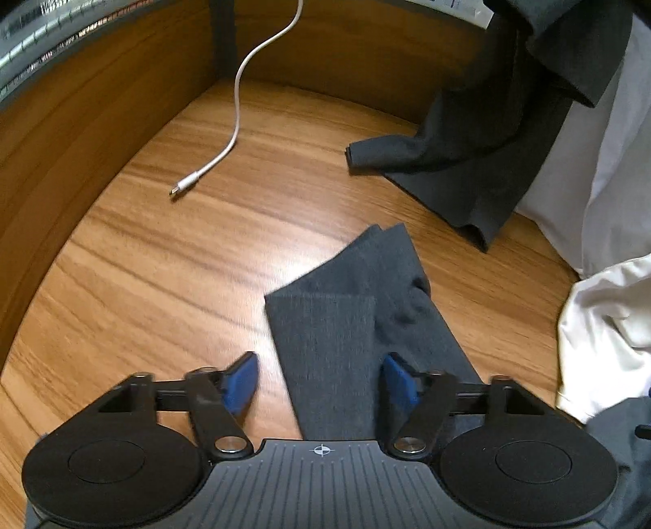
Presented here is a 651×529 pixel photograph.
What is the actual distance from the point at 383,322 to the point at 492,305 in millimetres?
97

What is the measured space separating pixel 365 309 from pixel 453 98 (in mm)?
209

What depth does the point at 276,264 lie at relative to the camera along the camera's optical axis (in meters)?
0.19

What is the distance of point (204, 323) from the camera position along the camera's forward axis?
16.6cm

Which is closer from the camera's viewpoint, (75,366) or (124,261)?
(75,366)

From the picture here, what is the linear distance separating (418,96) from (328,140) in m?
0.11

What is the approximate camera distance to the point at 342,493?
4.4cm

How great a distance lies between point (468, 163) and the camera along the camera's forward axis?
9.14 inches

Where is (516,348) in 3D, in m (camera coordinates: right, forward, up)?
(0.139, 0.183, -0.050)

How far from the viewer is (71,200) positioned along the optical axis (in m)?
0.17

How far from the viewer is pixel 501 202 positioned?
0.22 meters

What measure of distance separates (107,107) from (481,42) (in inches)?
12.79

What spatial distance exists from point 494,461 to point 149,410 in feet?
0.27

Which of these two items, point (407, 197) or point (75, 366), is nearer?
point (75, 366)

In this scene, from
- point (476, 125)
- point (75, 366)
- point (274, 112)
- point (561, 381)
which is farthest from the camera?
point (274, 112)

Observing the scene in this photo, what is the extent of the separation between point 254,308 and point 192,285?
0.138 ft

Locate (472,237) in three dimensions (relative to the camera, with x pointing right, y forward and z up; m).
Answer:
(0.121, 0.221, 0.033)

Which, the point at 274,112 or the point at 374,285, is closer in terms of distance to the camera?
the point at 374,285

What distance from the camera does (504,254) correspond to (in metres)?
0.22

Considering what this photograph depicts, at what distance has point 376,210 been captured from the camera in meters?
0.22

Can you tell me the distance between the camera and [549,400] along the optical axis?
0.545 ft

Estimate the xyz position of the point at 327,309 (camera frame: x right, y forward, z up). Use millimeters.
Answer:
(3, 152, -16)

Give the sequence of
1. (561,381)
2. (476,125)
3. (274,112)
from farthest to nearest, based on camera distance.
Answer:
(274,112)
(476,125)
(561,381)
